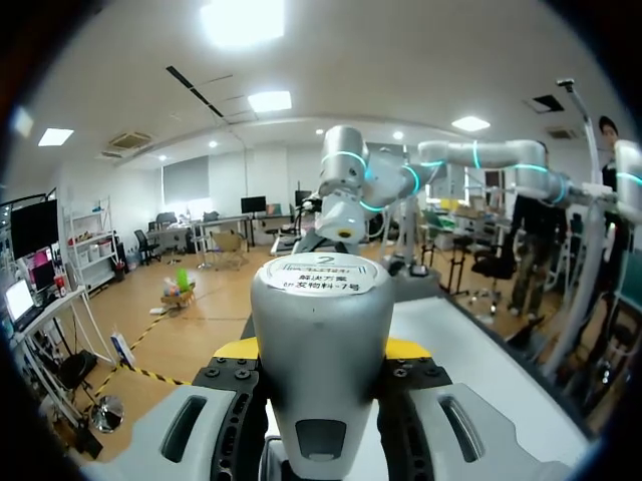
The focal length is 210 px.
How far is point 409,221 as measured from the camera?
2224 mm

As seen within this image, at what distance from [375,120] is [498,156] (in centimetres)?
376.5

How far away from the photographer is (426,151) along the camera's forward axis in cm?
65.4

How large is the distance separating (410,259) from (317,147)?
3.726 m

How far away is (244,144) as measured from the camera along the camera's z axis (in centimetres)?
428.9

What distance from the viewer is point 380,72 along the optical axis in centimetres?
186.6

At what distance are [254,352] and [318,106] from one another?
377.1 cm

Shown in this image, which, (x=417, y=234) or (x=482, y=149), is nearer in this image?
(x=482, y=149)

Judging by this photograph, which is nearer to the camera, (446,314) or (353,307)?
(353,307)

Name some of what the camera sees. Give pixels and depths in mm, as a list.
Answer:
- probe (322,341): 61 mm

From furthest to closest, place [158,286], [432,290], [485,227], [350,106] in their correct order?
[485,227] > [350,106] > [158,286] > [432,290]

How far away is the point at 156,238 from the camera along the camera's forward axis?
408.9cm

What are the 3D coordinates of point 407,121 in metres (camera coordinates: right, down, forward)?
(1.661, -2.585, 3.554)

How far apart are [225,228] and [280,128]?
8.157 feet

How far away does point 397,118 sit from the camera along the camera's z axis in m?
3.452

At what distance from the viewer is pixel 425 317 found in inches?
21.65

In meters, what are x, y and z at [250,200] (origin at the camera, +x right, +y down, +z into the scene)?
(-1.689, -1.051, 4.434)

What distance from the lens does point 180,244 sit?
14.095ft
